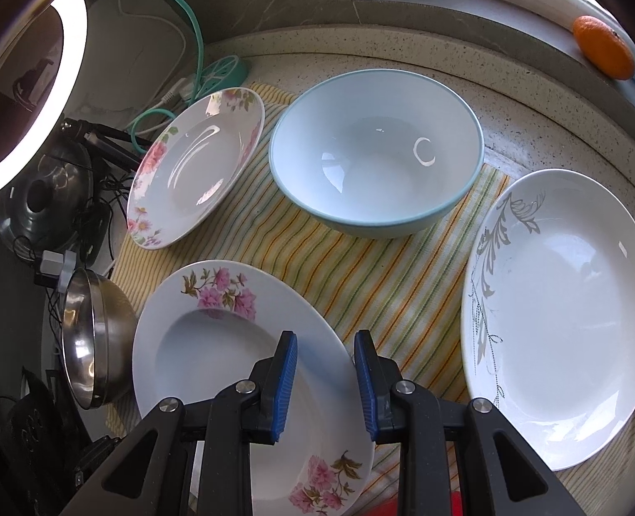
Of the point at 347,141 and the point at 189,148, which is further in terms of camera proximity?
the point at 189,148

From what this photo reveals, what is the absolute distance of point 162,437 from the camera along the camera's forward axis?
0.167 feet

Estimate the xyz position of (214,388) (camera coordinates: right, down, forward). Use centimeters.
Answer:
(-7.2, 8.9, 15.2)

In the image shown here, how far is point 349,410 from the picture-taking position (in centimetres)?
10.8

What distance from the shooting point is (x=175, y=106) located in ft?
1.05

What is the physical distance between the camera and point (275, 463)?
12.5 centimetres

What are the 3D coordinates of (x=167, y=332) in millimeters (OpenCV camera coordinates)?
(-109, 52, 157)

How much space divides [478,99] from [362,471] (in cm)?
32.5

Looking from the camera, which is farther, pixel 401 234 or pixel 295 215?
pixel 295 215

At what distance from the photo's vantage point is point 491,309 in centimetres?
11.6

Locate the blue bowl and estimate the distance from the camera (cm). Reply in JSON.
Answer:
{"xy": [377, 153], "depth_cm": 14.4}

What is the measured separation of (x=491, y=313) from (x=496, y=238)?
42 mm

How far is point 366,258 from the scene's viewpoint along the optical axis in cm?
15.4

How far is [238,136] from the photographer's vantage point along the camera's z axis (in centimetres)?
21.6

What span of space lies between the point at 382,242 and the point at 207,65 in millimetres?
532

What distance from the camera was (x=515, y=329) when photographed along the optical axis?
11.2 cm

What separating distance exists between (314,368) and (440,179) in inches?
4.59

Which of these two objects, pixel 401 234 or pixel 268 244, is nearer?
pixel 401 234
